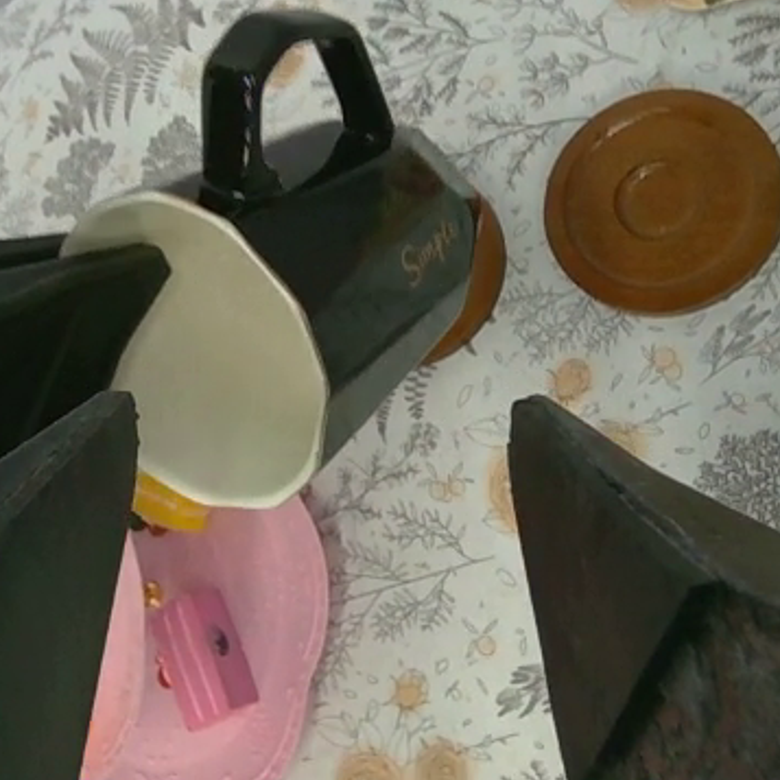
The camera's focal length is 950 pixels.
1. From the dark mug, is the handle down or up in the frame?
up
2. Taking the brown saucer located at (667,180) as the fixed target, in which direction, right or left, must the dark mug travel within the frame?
right
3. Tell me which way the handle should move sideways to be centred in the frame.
right
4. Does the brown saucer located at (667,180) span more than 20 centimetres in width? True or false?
false
